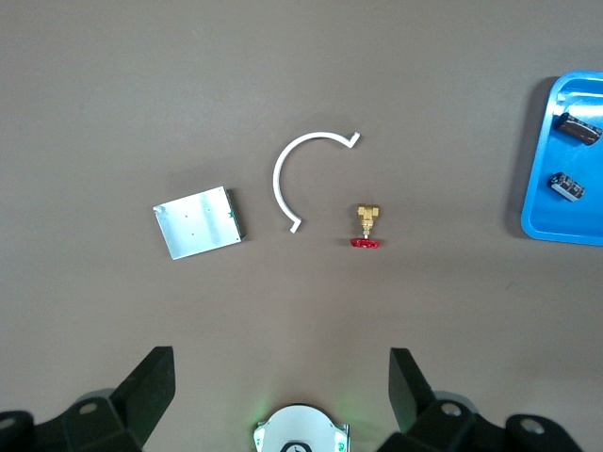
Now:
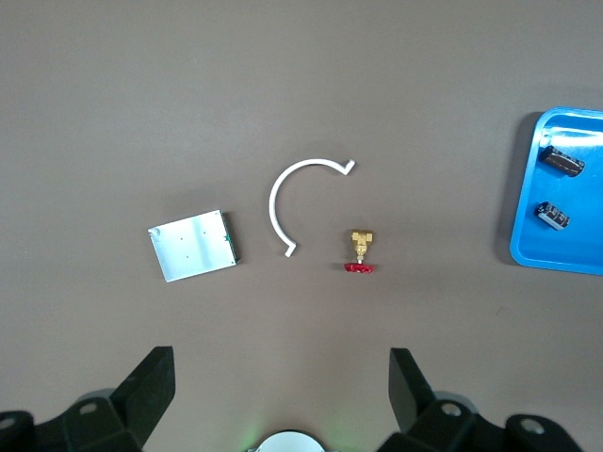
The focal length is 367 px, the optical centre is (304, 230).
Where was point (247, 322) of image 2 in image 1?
[254, 299]
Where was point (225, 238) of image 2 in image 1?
[230, 215]
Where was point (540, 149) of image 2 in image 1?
[554, 116]
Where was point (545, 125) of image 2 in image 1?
[561, 90]
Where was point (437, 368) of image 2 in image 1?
[445, 343]
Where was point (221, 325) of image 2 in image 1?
[229, 302]
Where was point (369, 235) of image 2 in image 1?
[375, 210]
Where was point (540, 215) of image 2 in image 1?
[553, 186]
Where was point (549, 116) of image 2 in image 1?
[565, 80]
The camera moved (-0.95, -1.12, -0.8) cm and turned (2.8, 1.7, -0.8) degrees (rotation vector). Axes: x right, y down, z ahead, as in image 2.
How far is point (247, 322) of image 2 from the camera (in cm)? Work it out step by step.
In image 1: (254, 299)
Lens distortion: small
Without the rotation = (254, 299) rotated by (-2.8, -1.7, 0.8) degrees = (241, 317)
Disparity in x = 241 - 247 = -6 px, too small to triangulate
Estimated depth ≈ 68.4 cm
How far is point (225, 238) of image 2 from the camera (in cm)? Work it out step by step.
In image 1: (230, 215)
Lens distortion: small
Without the rotation = (230, 215) rotated by (-2.8, -1.7, 0.8) degrees = (219, 232)
Disparity in x = 219 - 225 = -6 px, too small to triangulate
Estimated depth ≈ 62.2 cm
